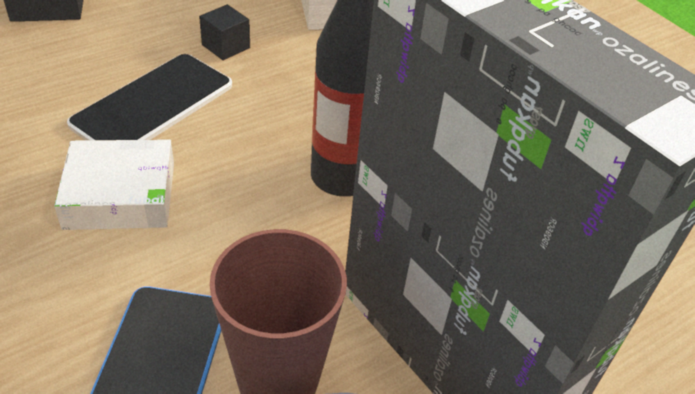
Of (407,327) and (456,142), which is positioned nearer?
(456,142)

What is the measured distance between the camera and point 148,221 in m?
0.61

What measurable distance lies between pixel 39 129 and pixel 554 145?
52.6cm

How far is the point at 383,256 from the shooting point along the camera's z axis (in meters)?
0.51

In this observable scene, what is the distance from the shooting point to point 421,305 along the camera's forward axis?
0.49m

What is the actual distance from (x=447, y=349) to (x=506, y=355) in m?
0.06

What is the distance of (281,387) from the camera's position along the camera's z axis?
470 mm

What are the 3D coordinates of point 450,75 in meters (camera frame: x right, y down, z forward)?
(0.052, -0.061, 0.371)

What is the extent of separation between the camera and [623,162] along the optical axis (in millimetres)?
303

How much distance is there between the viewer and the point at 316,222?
0.64 metres

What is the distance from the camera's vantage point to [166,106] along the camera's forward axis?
2.346ft

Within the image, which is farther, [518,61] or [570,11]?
[570,11]

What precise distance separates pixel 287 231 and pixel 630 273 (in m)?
0.22

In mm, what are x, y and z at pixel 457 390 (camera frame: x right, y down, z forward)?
(74, 129, 495)

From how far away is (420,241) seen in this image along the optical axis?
1.504ft

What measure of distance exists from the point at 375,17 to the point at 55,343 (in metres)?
0.33

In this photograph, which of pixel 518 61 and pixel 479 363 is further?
pixel 479 363
